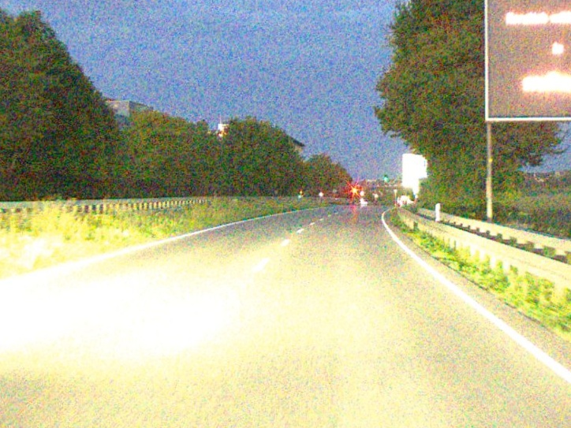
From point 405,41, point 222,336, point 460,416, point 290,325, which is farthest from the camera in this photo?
point 405,41

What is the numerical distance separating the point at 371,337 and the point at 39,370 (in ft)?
13.1

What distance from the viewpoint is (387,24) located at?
5991cm

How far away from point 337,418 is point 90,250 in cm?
2084

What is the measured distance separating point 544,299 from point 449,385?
7407mm

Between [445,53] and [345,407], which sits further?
[445,53]

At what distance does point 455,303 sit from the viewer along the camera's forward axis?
58.4 feet

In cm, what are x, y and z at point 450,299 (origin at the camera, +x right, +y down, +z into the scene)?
(244, 119, 1870)

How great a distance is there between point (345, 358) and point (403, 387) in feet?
6.00

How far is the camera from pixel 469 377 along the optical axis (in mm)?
10641

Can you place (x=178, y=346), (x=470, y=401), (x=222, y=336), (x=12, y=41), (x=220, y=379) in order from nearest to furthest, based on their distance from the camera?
(x=470, y=401) < (x=220, y=379) < (x=178, y=346) < (x=222, y=336) < (x=12, y=41)

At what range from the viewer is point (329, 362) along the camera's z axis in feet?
37.8

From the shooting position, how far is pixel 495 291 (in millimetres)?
20375

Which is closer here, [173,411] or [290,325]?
[173,411]

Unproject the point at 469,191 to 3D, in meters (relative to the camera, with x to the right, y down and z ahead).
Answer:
(7.29, -0.83, 50.15)

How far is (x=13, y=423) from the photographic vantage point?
851 centimetres

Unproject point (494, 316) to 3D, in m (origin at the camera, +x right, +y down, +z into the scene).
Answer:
(2.65, 1.24, 16.02)

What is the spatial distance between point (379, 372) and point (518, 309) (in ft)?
22.2

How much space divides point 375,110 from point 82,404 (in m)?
70.7

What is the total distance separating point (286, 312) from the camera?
640 inches

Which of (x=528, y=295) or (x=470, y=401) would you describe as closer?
(x=470, y=401)

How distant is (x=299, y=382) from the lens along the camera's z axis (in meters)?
10.3

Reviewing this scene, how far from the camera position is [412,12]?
58851mm
